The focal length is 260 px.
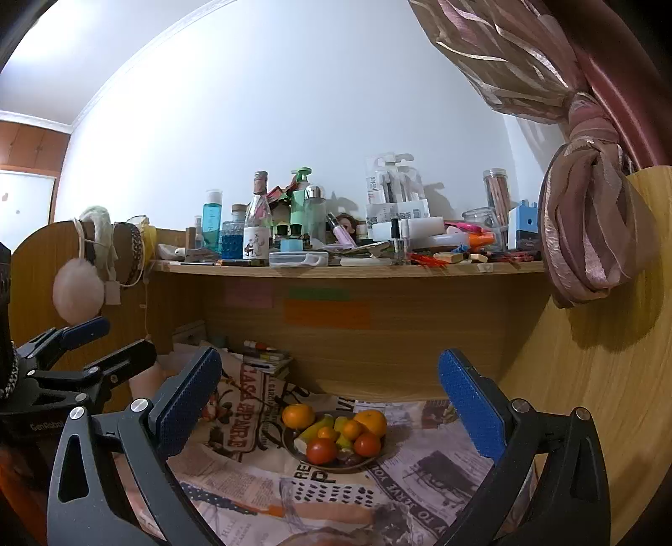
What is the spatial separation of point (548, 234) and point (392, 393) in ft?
1.598

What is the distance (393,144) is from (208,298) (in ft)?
2.029

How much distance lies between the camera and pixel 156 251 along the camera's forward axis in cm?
45.6

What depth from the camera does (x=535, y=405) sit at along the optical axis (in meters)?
0.275

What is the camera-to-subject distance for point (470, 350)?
19.33 inches

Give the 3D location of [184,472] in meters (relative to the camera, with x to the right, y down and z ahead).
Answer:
(-0.228, 0.305, 0.274)

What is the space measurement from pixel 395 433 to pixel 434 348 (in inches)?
7.92

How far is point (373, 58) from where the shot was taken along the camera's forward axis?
1.675ft

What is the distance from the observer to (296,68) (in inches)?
22.50

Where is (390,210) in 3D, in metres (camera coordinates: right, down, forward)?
(0.117, -0.129, 0.473)

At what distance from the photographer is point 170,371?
45.8 cm

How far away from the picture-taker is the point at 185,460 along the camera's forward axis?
11.91 inches

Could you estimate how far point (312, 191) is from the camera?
1.497ft

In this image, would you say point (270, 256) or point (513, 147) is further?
point (513, 147)

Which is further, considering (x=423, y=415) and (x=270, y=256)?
(x=423, y=415)

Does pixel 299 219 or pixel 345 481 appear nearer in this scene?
pixel 345 481

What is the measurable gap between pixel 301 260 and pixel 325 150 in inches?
13.86
